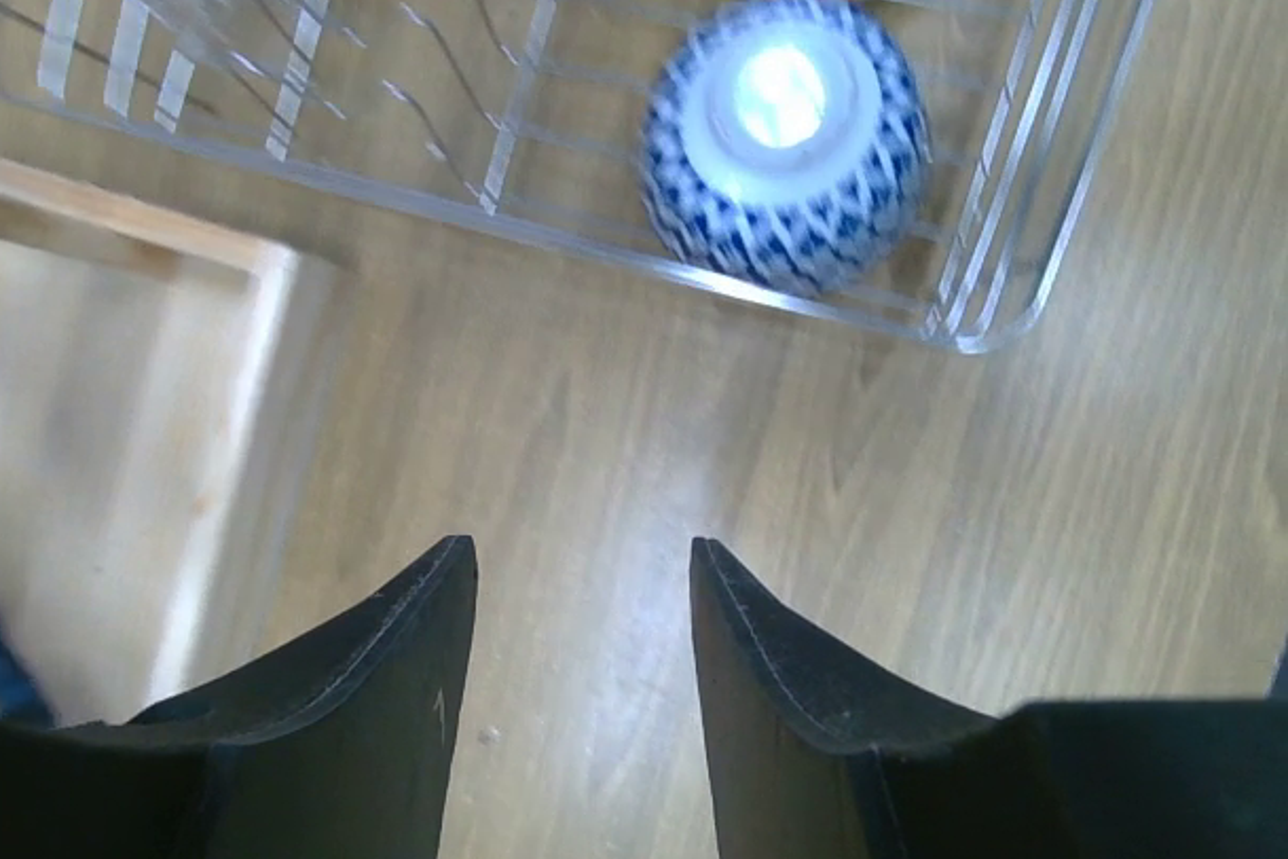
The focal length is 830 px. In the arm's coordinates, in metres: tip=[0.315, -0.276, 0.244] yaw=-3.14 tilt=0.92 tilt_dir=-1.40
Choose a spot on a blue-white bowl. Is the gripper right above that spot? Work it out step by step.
Blue-white bowl: at (787, 136)
Going straight down, the gripper lands at: (710, 509)
Error right in the image ≈ 0.036 m
Error up in the image ≈ 0.129 m
Image right, in the arm's axes = (cos(yaw), sin(yaw)) = (cos(-3.14), sin(-3.14)) = (-1.000, -0.002)
Image up, in the arm's axes = (-sin(yaw), cos(yaw)) = (0.002, -1.000)
Move = error right × image right + error up × image up = 0.036 × (-1.000, -0.002) + 0.129 × (0.002, -1.000) = (-0.036, -0.129) m
Goal = tip + move = (0.315, -0.276) + (-0.036, -0.129) = (0.279, -0.405) m
Length of the move = √((-0.036)² + (-0.129)²) = 0.134 m
Lined up (within 0.02 m)? 0.134 ≥ 0.02, so no
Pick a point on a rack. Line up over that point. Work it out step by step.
Rack: at (438, 77)
Going straight down, the gripper lands at: (710, 509)
Error right in the image ≈ -0.126 m
Error up in the image ≈ 0.204 m
Image right, in the arm's axes = (cos(yaw), sin(yaw)) = (cos(-3.14), sin(-3.14)) = (-1.000, -0.002)
Image up, in the arm's axes = (-sin(yaw), cos(yaw)) = (0.002, -1.000)
Move = error right × image right + error up × image up = -0.126 × (-1.000, -0.002) + 0.204 × (0.002, -1.000) = (0.126, -0.204) m
Goal = tip + move = (0.315, -0.276) + (0.126, -0.204) = (0.441, -0.480) m
Length of the move = √(0.126² + (-0.204)²) = 0.240 m
Lined up before moving (within 0.02 m)? 0.240 ≥ 0.02, so no
